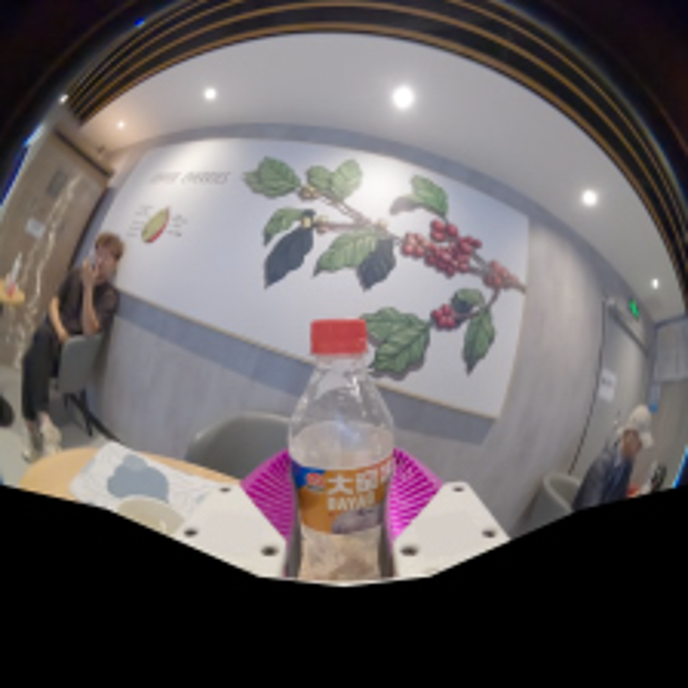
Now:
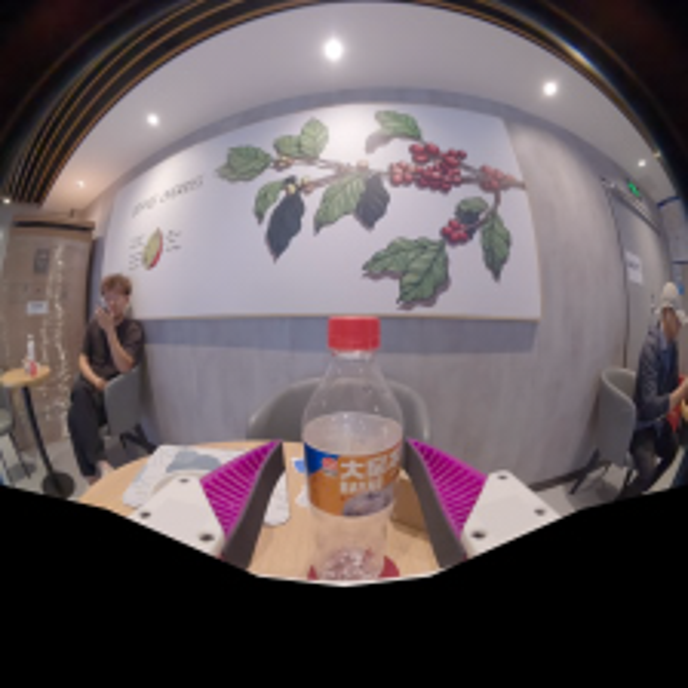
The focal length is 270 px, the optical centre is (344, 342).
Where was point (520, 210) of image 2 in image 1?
[513, 312]
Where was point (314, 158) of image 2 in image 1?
[339, 200]
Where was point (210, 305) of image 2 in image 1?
[189, 305]
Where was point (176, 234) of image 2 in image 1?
[183, 221]
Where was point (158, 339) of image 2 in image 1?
[129, 316]
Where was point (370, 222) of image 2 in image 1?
[368, 283]
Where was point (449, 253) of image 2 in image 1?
[432, 336]
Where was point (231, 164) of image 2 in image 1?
[261, 174]
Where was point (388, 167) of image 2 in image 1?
[404, 235]
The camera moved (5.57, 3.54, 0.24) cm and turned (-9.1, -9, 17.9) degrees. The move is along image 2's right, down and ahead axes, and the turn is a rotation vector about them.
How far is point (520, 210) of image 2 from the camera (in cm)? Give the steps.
Same point in image 1: (513, 312)
Lens distortion: too large to triangulate
Depth ≈ 98.1 cm
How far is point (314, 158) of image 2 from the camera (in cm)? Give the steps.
Same point in image 1: (339, 200)
Lens distortion: too large to triangulate
Depth ≈ 110.2 cm
